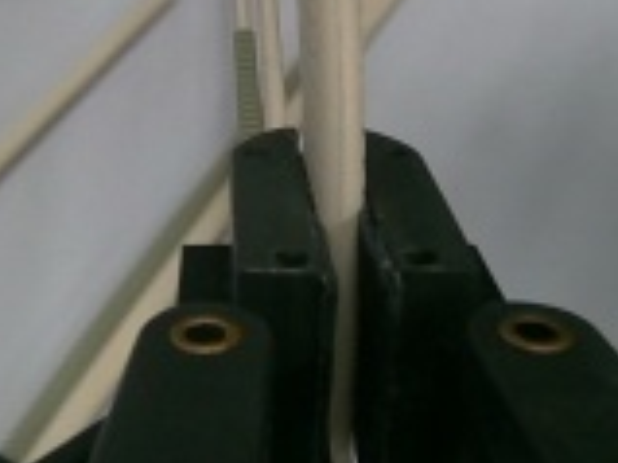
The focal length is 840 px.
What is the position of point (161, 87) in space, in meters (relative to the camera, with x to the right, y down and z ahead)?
(-0.042, -0.041, 0.233)

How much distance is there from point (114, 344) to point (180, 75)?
0.085 metres

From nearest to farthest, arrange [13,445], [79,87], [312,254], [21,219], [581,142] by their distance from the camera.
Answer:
[312,254] → [13,445] → [21,219] → [79,87] → [581,142]

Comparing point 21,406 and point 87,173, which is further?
point 87,173

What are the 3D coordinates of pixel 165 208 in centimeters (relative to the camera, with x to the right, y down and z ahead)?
(-3.7, -0.6, 21.4)

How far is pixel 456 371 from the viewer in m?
0.081

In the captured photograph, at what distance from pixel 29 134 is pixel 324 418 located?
0.491ft

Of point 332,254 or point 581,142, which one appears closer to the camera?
point 332,254

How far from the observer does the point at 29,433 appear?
6.93 inches

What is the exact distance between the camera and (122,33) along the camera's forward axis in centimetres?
23.7

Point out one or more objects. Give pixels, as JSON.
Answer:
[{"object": "lifted hanger", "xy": [328, 36]}]

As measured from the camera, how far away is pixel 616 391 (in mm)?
68

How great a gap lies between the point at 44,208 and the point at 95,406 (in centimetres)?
5.3

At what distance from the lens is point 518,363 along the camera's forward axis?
2.80 inches

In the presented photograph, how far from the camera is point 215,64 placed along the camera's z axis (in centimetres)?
24.3

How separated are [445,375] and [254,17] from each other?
0.638 ft

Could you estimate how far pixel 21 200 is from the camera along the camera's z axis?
20.3 cm

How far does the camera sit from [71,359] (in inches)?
7.37
